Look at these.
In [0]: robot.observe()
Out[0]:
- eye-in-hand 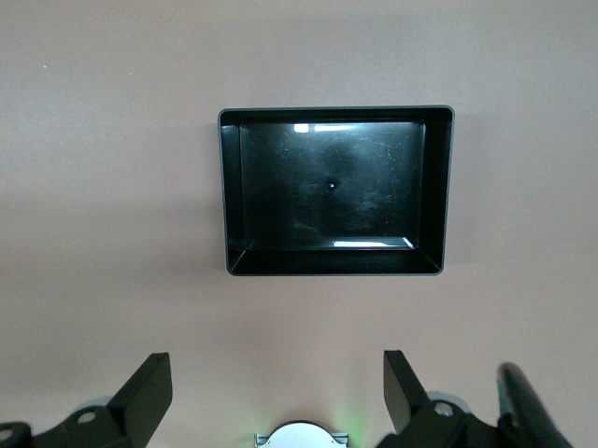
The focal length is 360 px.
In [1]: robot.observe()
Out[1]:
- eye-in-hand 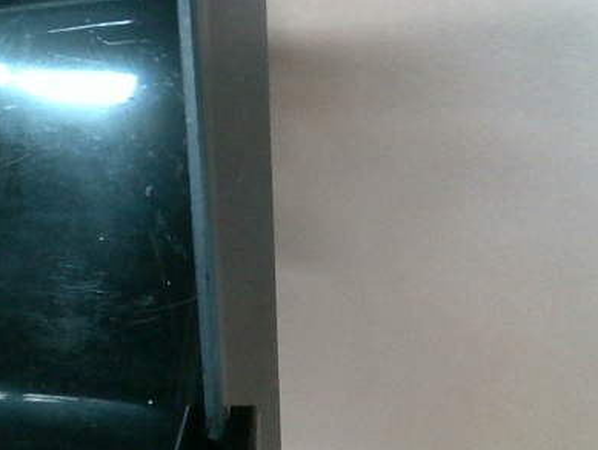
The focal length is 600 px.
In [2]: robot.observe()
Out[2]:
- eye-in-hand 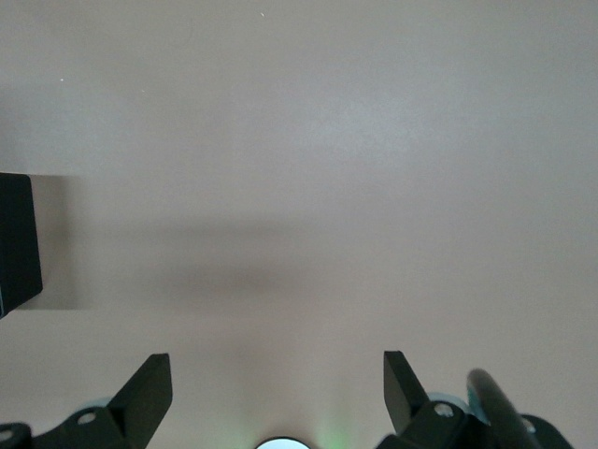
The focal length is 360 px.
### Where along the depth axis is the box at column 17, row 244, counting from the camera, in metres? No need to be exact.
Around 0.60 m.

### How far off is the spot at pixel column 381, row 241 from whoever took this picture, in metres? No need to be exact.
Around 0.65 m.

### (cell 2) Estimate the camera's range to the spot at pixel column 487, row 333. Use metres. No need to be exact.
Around 0.68 m.

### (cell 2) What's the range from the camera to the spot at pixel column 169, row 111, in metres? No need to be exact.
Around 0.62 m.

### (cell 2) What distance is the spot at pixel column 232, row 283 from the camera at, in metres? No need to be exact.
Around 0.67 m.

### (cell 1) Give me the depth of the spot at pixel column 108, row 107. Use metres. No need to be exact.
Around 0.23 m.

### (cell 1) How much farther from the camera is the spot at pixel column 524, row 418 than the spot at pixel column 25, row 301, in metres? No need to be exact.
Around 0.09 m.

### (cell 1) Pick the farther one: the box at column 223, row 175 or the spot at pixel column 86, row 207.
The spot at pixel column 86, row 207.

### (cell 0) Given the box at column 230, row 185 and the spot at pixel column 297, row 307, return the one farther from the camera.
The spot at pixel column 297, row 307.

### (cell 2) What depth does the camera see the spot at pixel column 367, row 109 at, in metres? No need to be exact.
Around 0.62 m.

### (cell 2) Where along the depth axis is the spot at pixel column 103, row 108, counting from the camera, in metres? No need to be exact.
Around 0.63 m.

